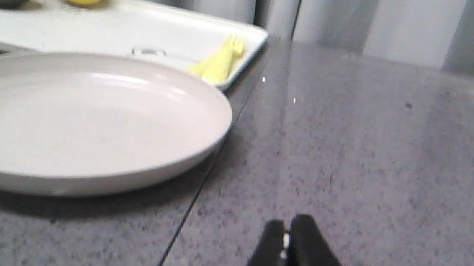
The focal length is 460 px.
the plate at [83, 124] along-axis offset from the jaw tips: 226 millimeters
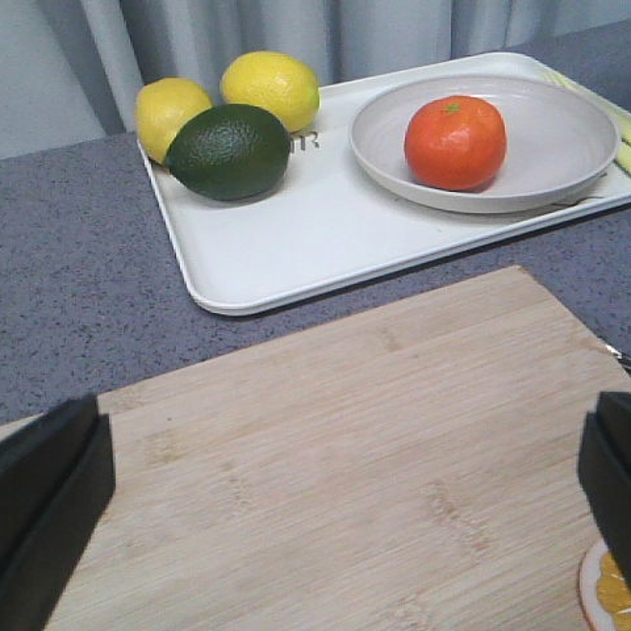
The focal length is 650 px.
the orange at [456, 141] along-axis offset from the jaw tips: 338 millimeters
